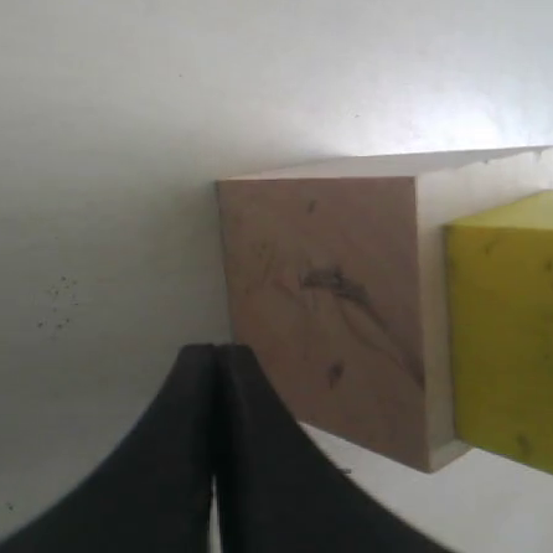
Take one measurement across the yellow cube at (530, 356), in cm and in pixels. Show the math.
Physical span ~ 7.0 cm
Endpoints: (530, 197), (530, 465)
Span in the image = 465 - 197 = 268 px
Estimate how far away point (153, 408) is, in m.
0.090
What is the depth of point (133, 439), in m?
0.082
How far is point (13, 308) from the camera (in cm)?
16.9
